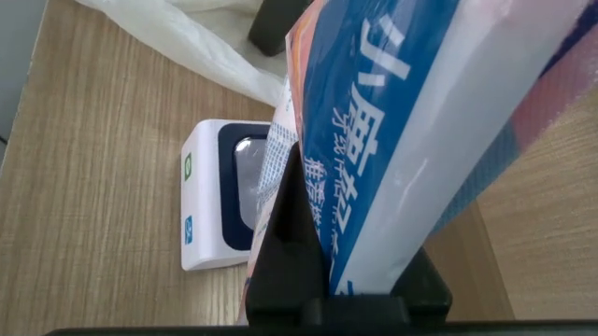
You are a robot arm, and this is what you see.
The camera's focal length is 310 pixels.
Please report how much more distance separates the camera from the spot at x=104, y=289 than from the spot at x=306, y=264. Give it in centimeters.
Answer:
11.8
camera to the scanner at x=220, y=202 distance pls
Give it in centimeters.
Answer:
18.6
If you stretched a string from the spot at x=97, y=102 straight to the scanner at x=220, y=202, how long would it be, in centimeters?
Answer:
13.0
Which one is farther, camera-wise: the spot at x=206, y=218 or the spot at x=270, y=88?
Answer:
spot at x=270, y=88
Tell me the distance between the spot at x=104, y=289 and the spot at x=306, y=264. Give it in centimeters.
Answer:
17.8
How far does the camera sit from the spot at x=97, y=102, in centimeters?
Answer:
22.6
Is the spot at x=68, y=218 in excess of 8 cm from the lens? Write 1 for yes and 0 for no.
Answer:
1
